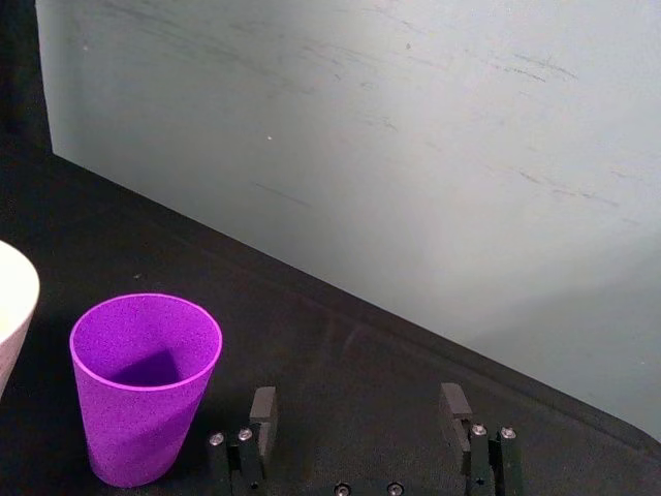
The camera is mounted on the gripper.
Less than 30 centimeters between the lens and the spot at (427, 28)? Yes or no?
No.
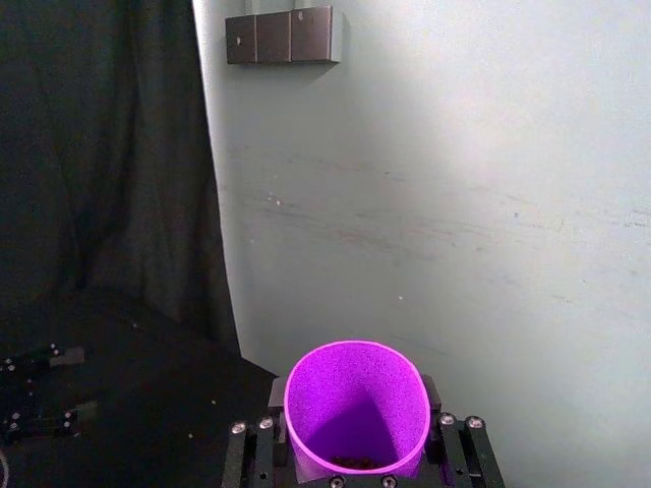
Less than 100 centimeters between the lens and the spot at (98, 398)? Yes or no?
Yes.
